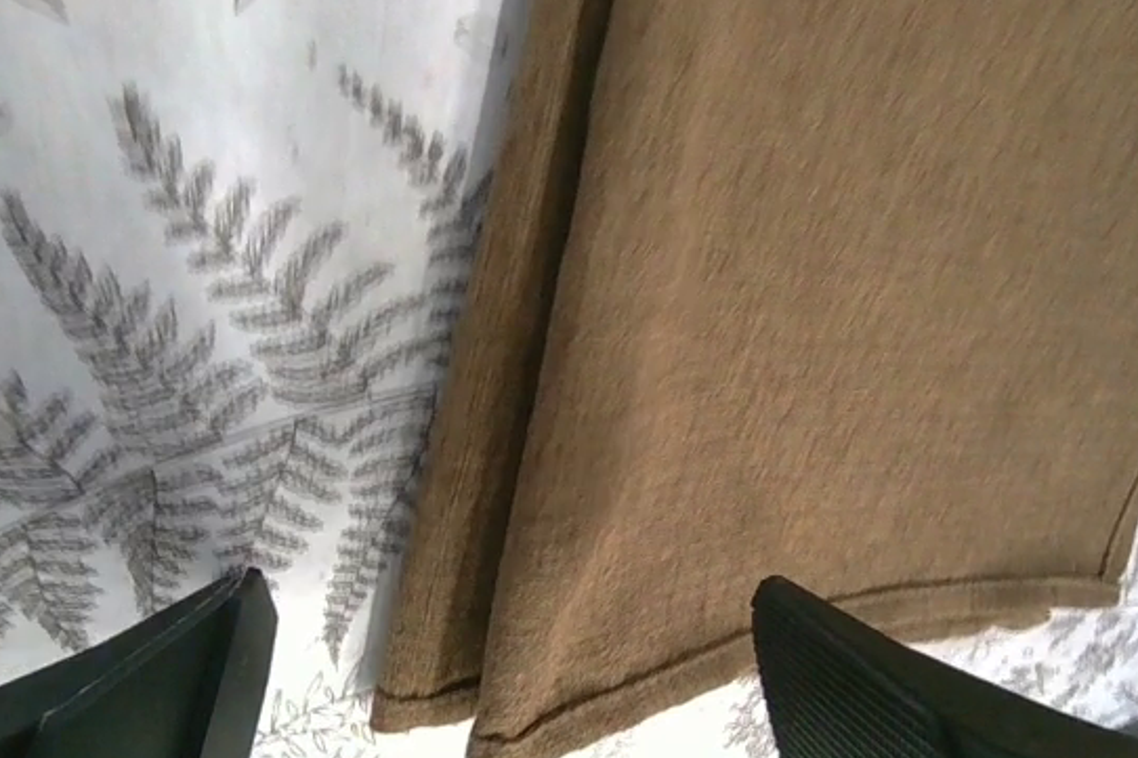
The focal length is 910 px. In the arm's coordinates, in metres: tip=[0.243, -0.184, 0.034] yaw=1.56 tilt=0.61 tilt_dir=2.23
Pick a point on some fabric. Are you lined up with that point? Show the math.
Fabric: at (950, 179)
Spot straight below the gripper: (461, 536)
Gap right in the image ≈ 0.115 m
Gap up in the image ≈ 0.052 m
Image right, in the arm's axes = (cos(yaw), sin(yaw)) = (cos(1.56), sin(1.56)) = (0.011, 1.000)
Image up, in the arm's axes = (-sin(yaw), cos(yaw)) = (-1.000, 0.011)
Move = gap right × image right + gap up × image up = 0.115 × (0.011, 1.000) + 0.052 × (-1.000, 0.011) = (-0.051, 0.116) m
Target = tip + move = (0.243, -0.184) + (-0.051, 0.116) = (0.192, -0.068) m
Distance to move = √((-0.051)² + 0.116²) = 0.127 m
Lined up (within 0.02 m)? 0.127 ≥ 0.02, so no
